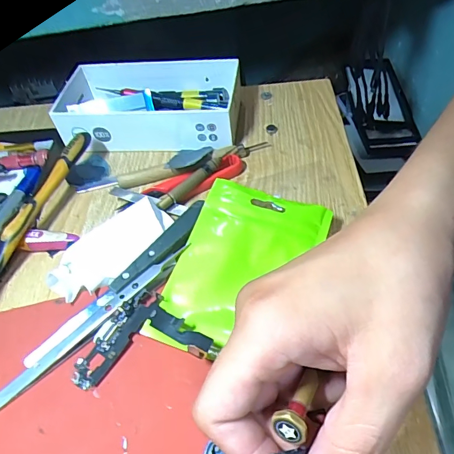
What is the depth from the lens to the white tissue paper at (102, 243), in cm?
27.2
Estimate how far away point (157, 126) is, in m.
0.35
